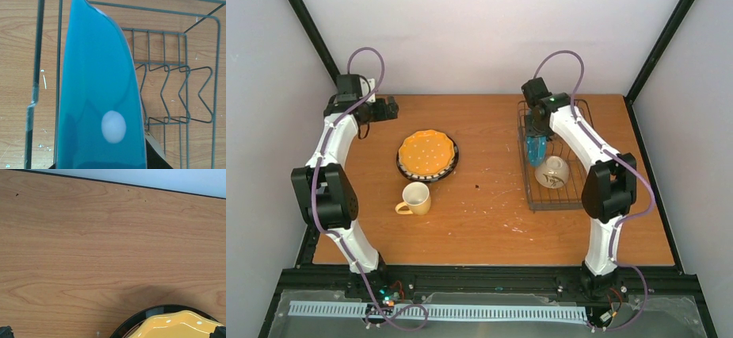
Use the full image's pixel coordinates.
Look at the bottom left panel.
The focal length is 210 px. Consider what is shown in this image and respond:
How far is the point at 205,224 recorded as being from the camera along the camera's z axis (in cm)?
38.3

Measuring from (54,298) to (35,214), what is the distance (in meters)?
0.14

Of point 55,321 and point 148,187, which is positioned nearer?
point 55,321

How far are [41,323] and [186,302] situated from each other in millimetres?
214

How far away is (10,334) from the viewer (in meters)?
0.09

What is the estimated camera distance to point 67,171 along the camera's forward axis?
1.201 ft

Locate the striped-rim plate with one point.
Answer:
(125, 328)

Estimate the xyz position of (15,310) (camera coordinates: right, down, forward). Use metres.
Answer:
(-0.127, 0.074, 0.264)

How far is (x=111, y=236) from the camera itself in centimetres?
33.4

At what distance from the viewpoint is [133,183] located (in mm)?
391

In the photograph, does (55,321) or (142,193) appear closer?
(55,321)

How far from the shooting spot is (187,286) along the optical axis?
32.8cm

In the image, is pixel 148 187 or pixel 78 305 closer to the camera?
pixel 78 305

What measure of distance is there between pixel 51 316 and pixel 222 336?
0.761ft

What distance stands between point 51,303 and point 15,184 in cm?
20.0

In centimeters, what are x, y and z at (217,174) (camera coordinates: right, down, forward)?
(18.5, -13.8, 37.3)

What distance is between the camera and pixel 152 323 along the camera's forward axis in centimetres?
24.9

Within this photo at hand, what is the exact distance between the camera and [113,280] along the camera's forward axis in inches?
12.06
